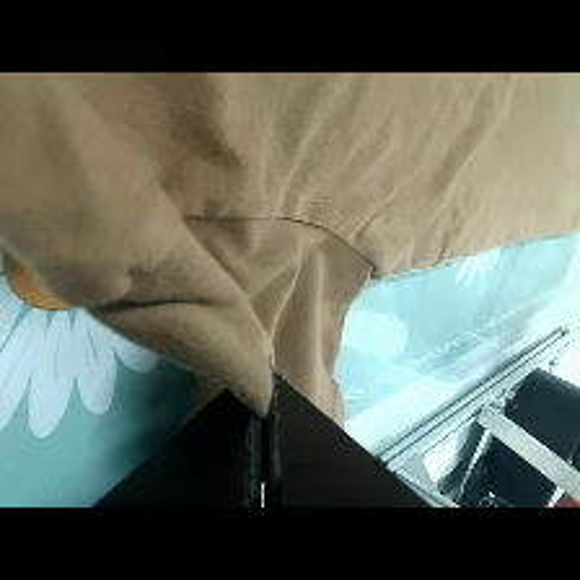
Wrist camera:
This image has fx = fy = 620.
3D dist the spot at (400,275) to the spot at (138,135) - 198 mm
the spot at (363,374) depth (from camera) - 363 mm
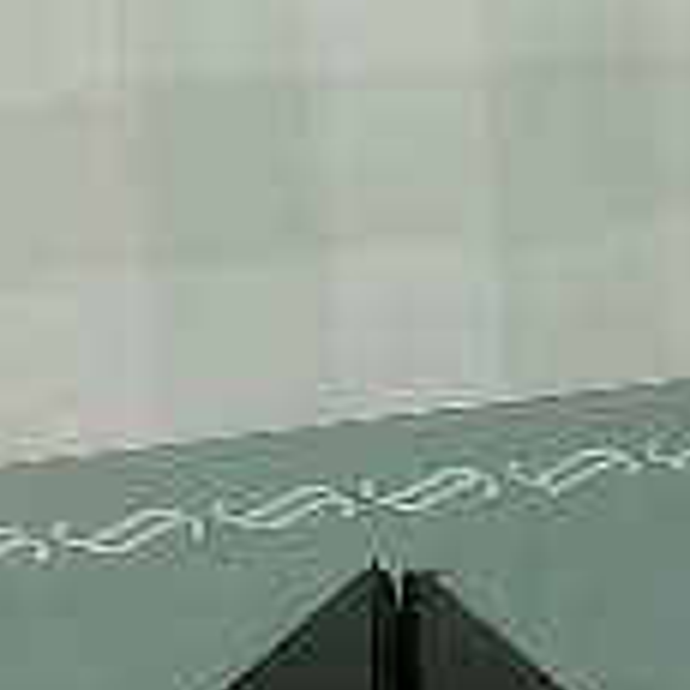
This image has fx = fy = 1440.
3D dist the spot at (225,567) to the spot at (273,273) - 69 mm
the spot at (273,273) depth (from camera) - 329 mm
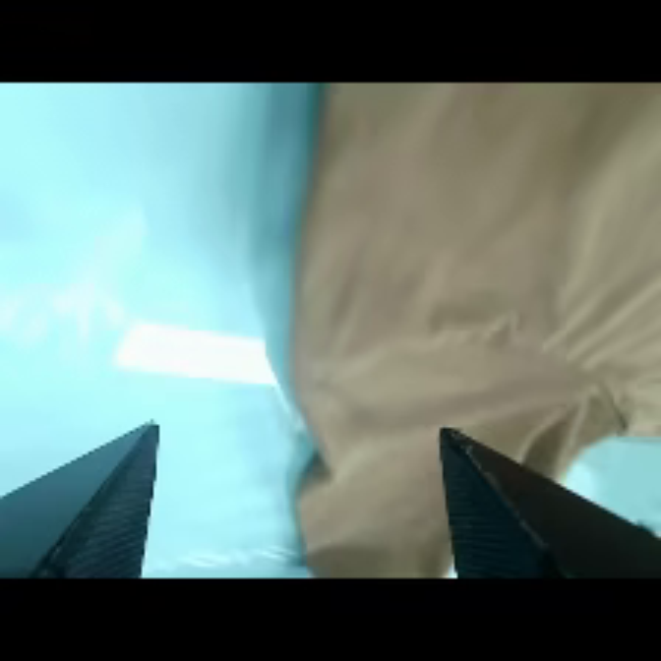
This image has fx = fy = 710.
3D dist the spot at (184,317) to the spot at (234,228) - 32 mm
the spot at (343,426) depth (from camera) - 287 mm
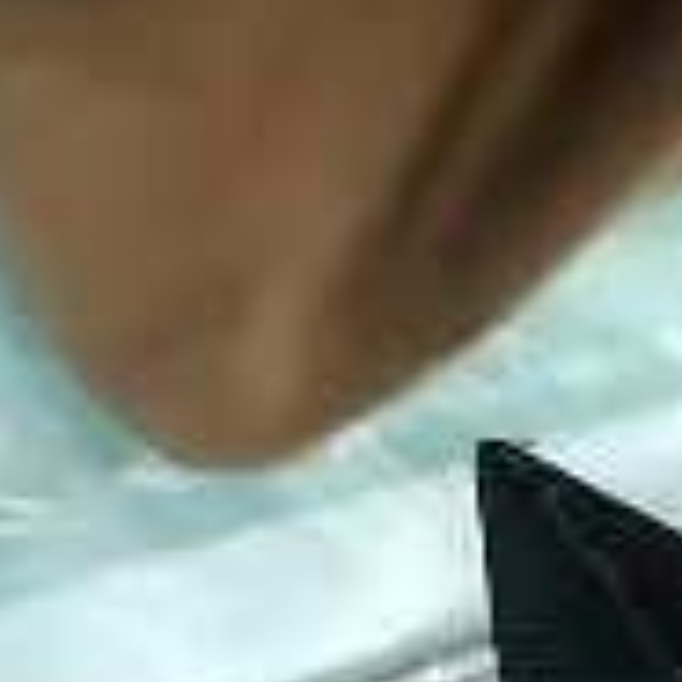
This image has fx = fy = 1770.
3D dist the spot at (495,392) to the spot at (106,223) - 123 mm
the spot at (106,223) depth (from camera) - 255 mm
